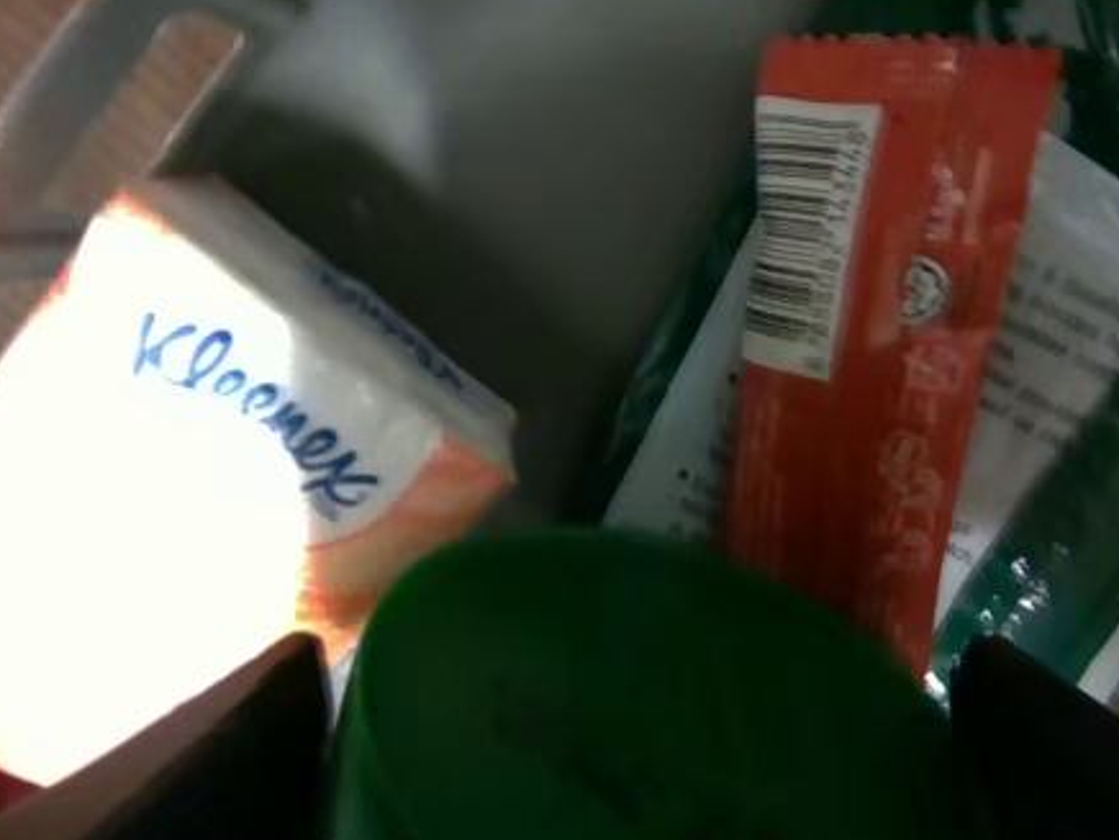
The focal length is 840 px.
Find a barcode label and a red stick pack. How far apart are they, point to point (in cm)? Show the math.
Barcode label: at (814, 134), depth ≈ 9.9 cm
Red stick pack: at (899, 122), depth ≈ 9.5 cm
Gap across the image ≈ 0.9 cm
Depth gap = 9.9 − 9.5 = 0.4 cm
Straight-line distance = √(gap across the image² + depth gap²) = √(0.9² + 0.4²) = 1.0 cm
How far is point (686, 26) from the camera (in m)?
0.10
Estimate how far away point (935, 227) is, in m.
0.10
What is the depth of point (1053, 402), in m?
0.11
